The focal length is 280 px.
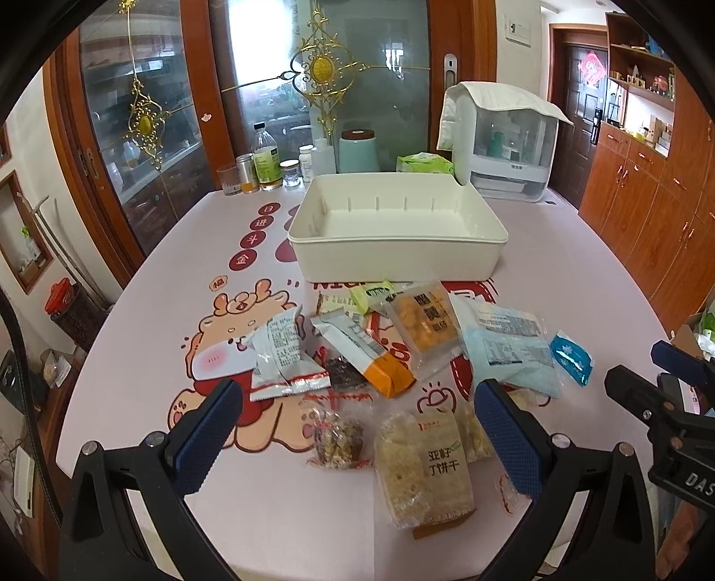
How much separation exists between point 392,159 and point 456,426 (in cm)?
76.0

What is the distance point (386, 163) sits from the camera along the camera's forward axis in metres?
0.765

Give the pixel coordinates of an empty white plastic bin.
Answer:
(397, 254)

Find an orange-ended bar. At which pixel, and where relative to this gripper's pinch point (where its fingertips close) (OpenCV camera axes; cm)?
(367,354), offset (1.2, 1.9, 15.4)

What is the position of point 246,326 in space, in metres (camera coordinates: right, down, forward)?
(-0.155, 0.033, 0.369)

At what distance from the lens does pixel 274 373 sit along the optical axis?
271mm

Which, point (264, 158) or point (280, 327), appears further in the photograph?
point (264, 158)

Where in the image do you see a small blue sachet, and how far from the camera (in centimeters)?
[571,358], 27.0 centimeters

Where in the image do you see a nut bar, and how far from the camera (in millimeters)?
[339, 437], 229 millimeters

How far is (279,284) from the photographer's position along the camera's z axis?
0.425 m

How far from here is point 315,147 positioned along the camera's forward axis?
2.097ft

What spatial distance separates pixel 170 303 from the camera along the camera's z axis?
1.353 feet

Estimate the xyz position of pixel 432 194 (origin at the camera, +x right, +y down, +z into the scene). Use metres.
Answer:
(0.162, -0.228, 0.530)

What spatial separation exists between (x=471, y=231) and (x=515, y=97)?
364 millimetres

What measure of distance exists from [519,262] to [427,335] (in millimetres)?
283

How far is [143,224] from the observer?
35.76 inches

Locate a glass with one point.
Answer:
[229, 181]

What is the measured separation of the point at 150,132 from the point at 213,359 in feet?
2.950

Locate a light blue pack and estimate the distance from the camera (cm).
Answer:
(509, 347), 26.0 cm

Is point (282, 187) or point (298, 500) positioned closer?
point (298, 500)

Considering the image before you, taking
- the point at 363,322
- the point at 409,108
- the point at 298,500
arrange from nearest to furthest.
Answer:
the point at 298,500
the point at 363,322
the point at 409,108

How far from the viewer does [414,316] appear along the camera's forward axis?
1.018ft

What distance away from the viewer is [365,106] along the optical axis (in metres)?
0.632
